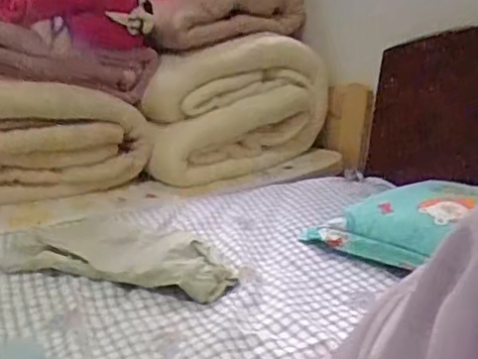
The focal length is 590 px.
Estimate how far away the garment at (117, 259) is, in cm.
104.7
